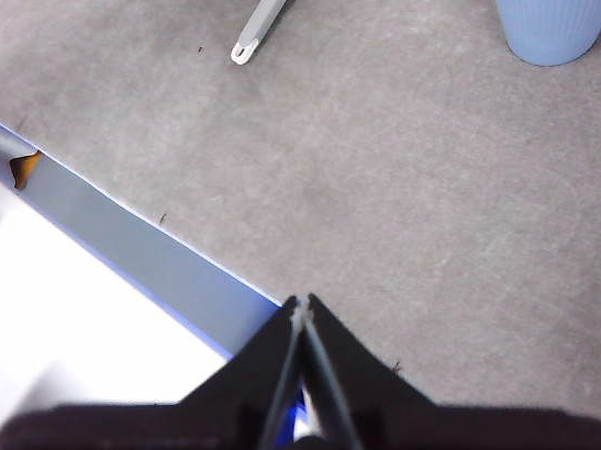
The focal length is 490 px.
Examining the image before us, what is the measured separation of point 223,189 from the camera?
393 millimetres

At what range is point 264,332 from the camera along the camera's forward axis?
10.6 centimetres

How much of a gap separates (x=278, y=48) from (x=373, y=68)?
8.8cm

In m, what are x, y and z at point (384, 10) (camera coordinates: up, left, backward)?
(0.167, -0.065, -0.382)

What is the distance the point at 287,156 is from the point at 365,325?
14.1 centimetres

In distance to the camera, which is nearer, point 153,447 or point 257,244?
point 153,447

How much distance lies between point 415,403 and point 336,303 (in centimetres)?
25.5

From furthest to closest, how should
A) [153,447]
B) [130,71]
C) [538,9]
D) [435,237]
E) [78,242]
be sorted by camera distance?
[130,71] → [78,242] → [435,237] → [538,9] → [153,447]

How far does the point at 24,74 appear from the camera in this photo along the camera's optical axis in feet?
1.734

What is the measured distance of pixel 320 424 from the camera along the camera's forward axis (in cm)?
10.2

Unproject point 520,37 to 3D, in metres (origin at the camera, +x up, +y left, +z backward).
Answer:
(0.115, -0.135, -0.303)

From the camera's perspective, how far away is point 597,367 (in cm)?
26.9

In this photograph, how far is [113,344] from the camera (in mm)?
389

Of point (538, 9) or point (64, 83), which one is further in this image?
point (64, 83)

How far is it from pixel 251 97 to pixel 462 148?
177mm

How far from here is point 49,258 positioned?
0.441m

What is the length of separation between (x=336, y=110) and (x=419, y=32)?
83mm

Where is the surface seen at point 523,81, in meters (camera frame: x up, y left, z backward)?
(0.095, -0.147, -0.325)

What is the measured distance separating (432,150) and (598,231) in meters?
0.110

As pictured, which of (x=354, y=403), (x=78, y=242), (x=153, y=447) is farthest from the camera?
(x=78, y=242)

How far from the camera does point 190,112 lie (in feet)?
1.403

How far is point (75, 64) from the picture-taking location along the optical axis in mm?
503

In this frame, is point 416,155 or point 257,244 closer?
point 416,155
